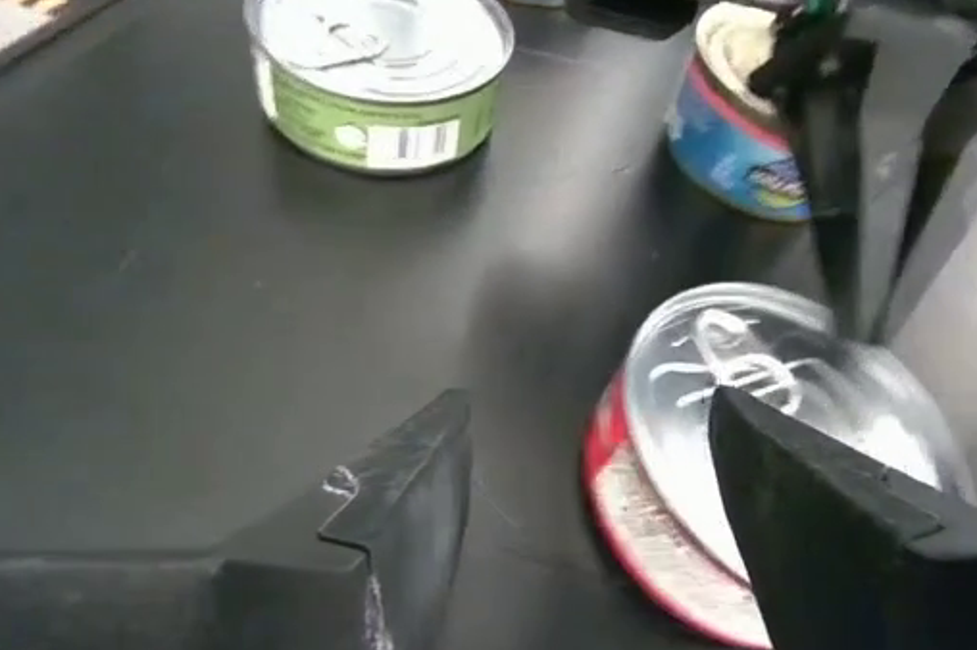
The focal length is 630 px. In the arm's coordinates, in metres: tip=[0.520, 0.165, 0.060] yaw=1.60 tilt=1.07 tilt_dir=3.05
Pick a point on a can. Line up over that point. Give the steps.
Can: at (676, 431)
Spot straight below the gripper: (540, 543)
Offset right in the image ≈ 0.024 m
Offset up in the image ≈ 0.016 m
Image right, in the arm's axes = (cos(yaw), sin(yaw)) = (cos(1.60), sin(1.60)) = (-0.029, 1.000)
Image up, in the arm's axes = (-sin(yaw), cos(yaw)) = (-1.000, -0.029)
Move = offset right * image right + offset up * image up = 0.024 * (-0.029, 1.000) + 0.016 * (-1.000, -0.029) = (-0.017, 0.024) m
Target = tip + move = (0.520, 0.165) + (-0.017, 0.024) = (0.503, 0.189) m
Length of the move = sqrt((-0.017)^2 + 0.024^2) = 0.029 m
Lined up already (within 0.02 m)? 0.029 >= 0.02, so no
